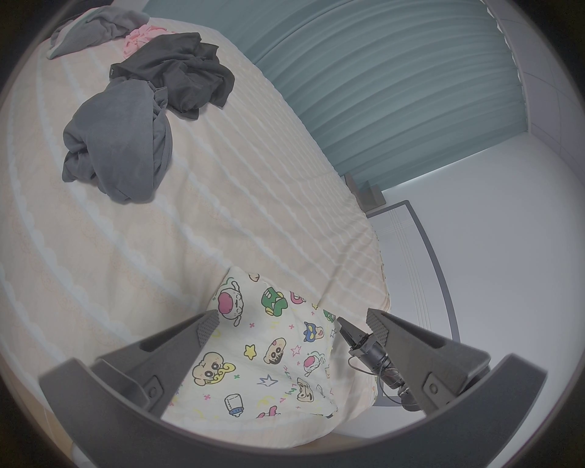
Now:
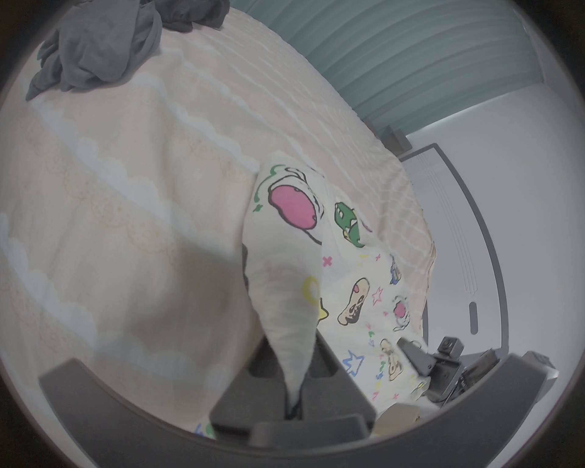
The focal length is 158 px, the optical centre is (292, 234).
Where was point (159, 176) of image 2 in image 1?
[182, 279]
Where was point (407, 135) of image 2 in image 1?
[383, 191]
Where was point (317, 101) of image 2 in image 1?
[293, 180]
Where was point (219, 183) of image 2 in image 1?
[210, 280]
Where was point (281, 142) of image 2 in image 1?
[249, 242]
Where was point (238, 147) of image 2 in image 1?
[221, 254]
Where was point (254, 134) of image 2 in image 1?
[232, 241]
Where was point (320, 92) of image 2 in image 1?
[300, 165]
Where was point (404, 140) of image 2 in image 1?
[379, 195]
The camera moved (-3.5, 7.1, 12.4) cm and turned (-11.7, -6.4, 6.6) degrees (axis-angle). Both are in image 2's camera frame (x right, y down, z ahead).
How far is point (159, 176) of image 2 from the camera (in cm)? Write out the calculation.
Match in image 1: (182, 279)
Lens distortion: too large to triangulate
Estimated depth ≈ 7.6 cm
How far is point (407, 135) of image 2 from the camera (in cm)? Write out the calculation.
Match in image 1: (383, 191)
Lens distortion: too large to triangulate
Estimated depth ≈ 114.9 cm
